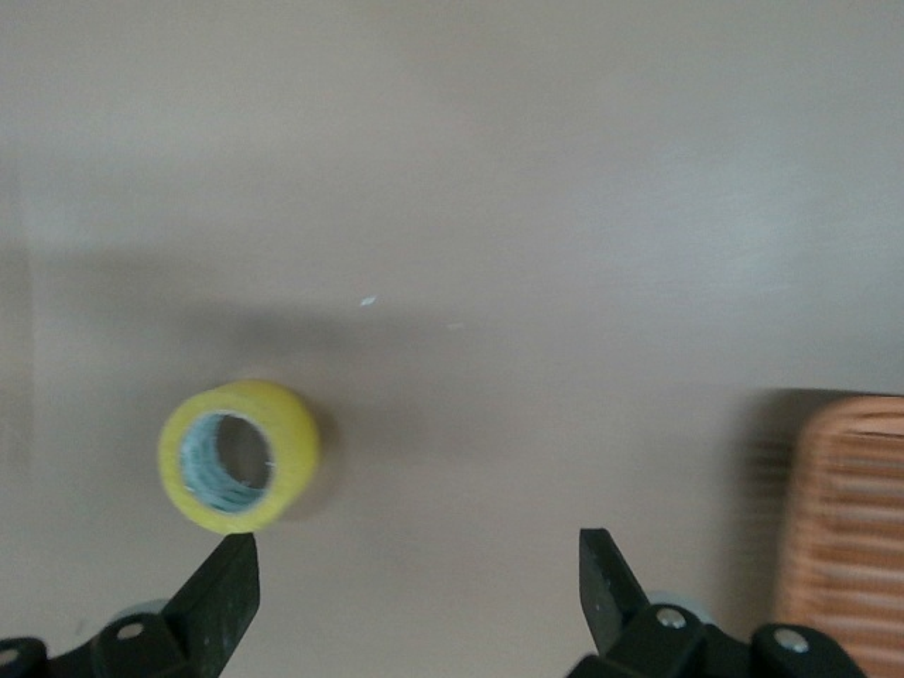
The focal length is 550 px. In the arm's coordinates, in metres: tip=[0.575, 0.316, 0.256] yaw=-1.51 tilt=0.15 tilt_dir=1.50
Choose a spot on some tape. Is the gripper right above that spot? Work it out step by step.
Tape: pixel (223, 504)
Where the gripper would land: (486, 387)
Error right in the picture ≈ -0.193 m
Error up in the picture ≈ -0.084 m
Picture right, in the arm's axes = (cos(yaw), sin(yaw)) = (cos(-1.51), sin(-1.51)) = (0.061, -0.998)
Picture up, in the arm's axes = (-sin(yaw), cos(yaw)) = (0.998, 0.061)
Move = error right × picture right + error up × picture up = -0.193 × (0.061, -0.998) + (-0.084) × (0.998, 0.061) = (-0.096, 0.187) m
Target = tip + move = (0.575, 0.316) + (-0.096, 0.187) = (0.479, 0.503) m
Distance to move = √((-0.096)² + 0.187²) = 0.210 m
Lined up (within 0.02 m)? 0.210 ≥ 0.02, so no
